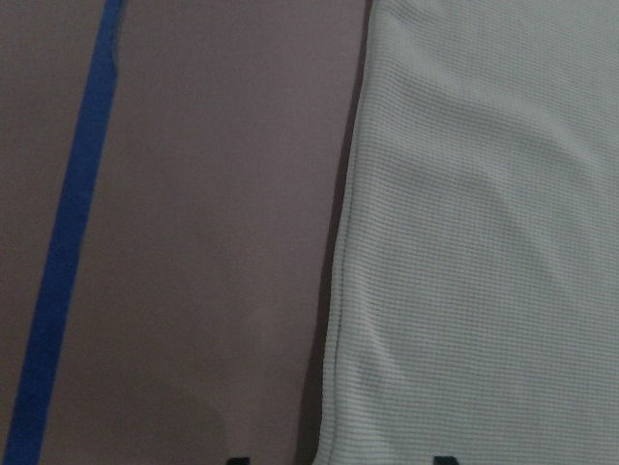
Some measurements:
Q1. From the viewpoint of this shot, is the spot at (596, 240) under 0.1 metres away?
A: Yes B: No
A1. B

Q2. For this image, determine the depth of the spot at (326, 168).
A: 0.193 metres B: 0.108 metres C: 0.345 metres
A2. A

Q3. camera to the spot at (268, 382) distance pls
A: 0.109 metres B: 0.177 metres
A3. B

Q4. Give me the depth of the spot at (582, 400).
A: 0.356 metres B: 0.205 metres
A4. B

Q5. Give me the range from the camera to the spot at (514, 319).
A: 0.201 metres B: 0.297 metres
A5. A

